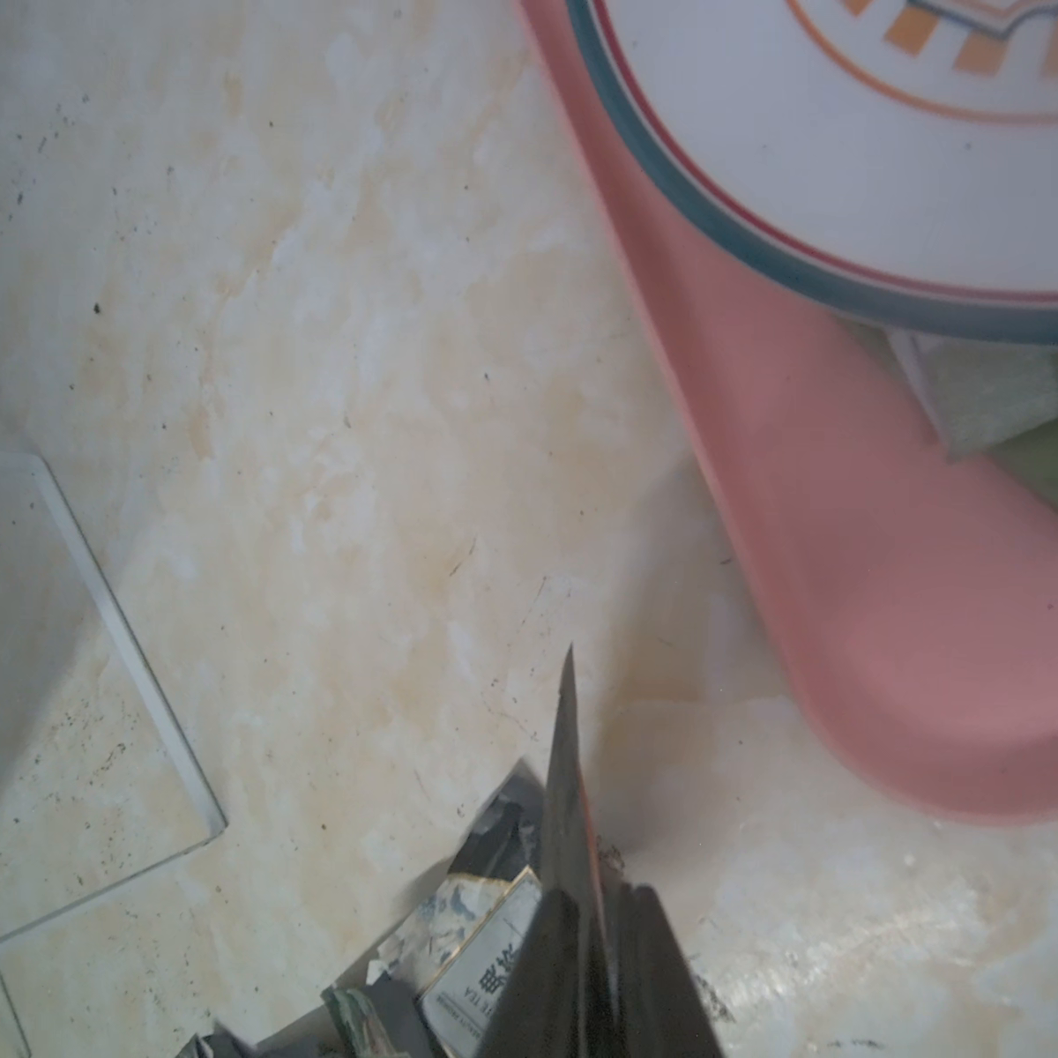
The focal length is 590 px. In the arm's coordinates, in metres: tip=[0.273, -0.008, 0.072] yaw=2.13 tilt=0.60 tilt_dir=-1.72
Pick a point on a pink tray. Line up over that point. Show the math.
Pink tray: at (1021, 674)
Spot straight below the gripper: (711, 765)
Error right in the picture ≈ 0.060 m
Error up in the picture ≈ 0.031 m
Picture right, in the arm's axes = (cos(yaw), sin(yaw)) = (cos(2.13), sin(2.13)) = (-0.531, 0.848)
Picture up, in the arm's axes = (-sin(yaw), cos(yaw)) = (-0.848, -0.531)
Move = error right × picture right + error up × picture up = 0.060 × (-0.531, 0.848) + 0.031 × (-0.848, -0.531) = (-0.058, 0.034) m
Goal = tip + move = (0.273, -0.008) + (-0.058, 0.034) = (0.215, 0.026) m
Distance to move = √((-0.058)² + 0.034²) = 0.067 m
Lined up already (within 0.02 m)? 0.067 ≥ 0.02, so no
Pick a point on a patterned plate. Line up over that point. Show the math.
Patterned plate: at (1003, 170)
Spot straight below the gripper: (711, 765)
Error right in the picture ≈ 0.052 m
Error up in the picture ≈ 0.109 m
Picture right, in the arm's axes = (cos(yaw), sin(yaw)) = (cos(2.13), sin(2.13)) = (-0.531, 0.848)
Picture up, in the arm's axes = (-sin(yaw), cos(yaw)) = (-0.848, -0.531)
Move = error right × picture right + error up × picture up = 0.052 × (-0.531, 0.848) + 0.109 × (-0.848, -0.531) = (-0.120, -0.014) m
Goal = tip + move = (0.273, -0.008) + (-0.120, -0.014) = (0.153, -0.022) m
Distance to move = √((-0.120)² + (-0.014)²) = 0.121 m
Lined up already (within 0.02 m)? 0.121 ≥ 0.02, so no
